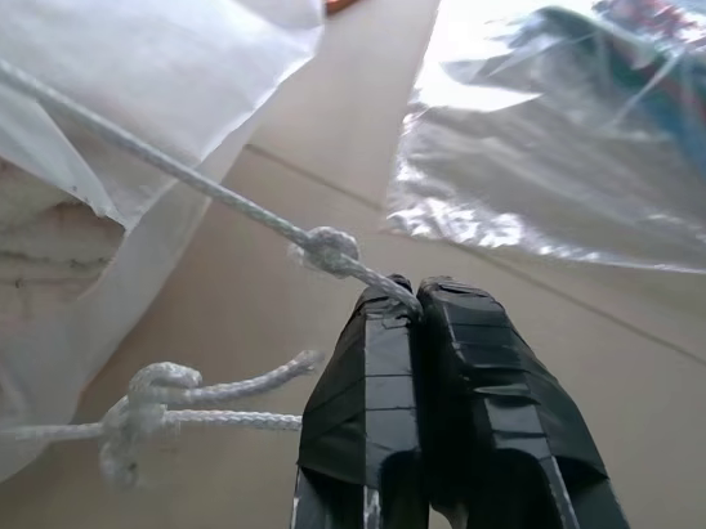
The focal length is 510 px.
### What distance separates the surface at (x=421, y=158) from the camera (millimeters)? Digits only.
239

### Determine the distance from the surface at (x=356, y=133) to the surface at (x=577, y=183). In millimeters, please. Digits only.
106

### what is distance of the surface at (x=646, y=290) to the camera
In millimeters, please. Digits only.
197

